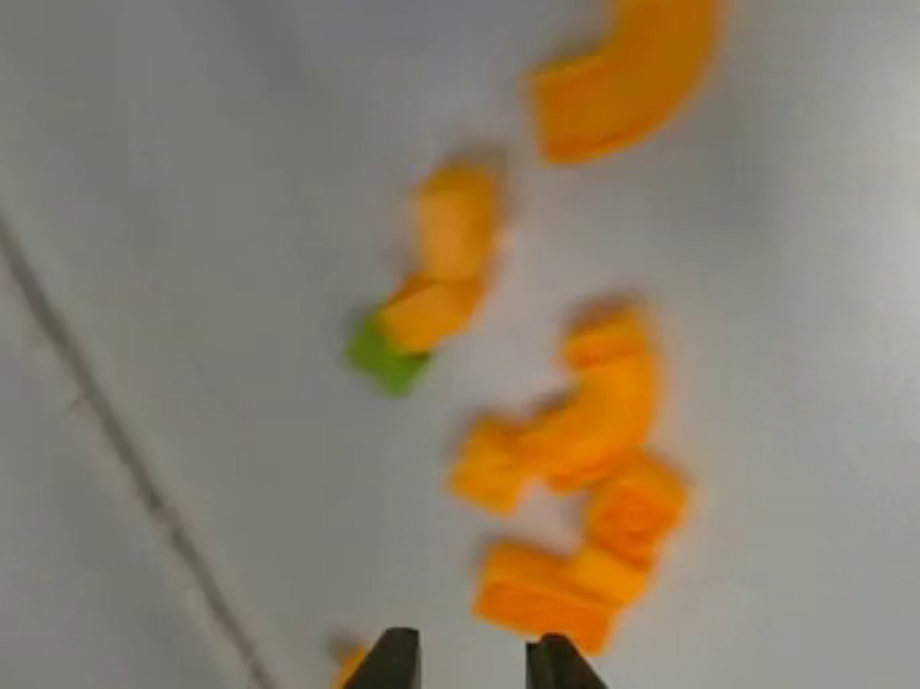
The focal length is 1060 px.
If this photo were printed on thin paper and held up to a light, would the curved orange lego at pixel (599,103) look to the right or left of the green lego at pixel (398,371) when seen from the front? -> Right
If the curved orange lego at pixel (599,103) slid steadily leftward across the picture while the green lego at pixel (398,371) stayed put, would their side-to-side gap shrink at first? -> Yes
